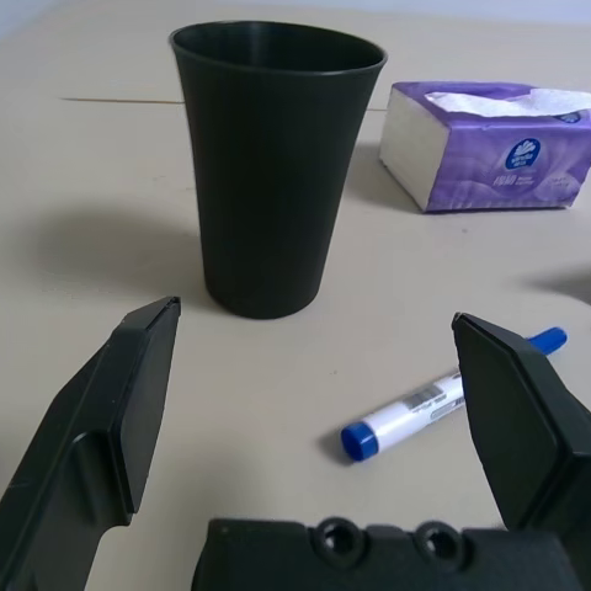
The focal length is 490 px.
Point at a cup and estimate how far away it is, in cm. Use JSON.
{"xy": [276, 91], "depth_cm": 15.7}
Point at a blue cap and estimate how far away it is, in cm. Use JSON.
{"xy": [357, 437], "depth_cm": 17.3}
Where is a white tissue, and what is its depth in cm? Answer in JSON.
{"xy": [543, 101], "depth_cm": 31.5}
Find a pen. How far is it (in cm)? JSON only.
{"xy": [393, 424], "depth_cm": 17.9}
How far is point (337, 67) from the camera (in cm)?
20.1
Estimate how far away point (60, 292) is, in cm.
25.7
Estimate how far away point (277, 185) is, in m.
0.183
